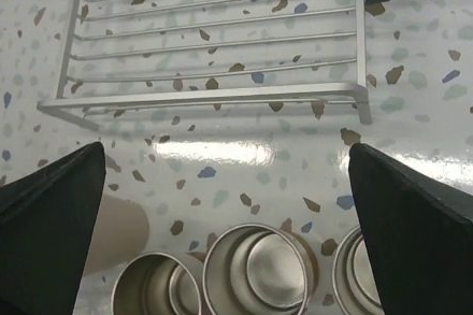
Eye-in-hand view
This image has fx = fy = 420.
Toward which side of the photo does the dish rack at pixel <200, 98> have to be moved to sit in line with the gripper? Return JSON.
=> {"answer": "right"}
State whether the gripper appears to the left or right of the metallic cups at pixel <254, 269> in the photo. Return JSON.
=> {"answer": "left"}
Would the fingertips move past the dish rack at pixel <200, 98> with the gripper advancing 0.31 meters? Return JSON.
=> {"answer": true}
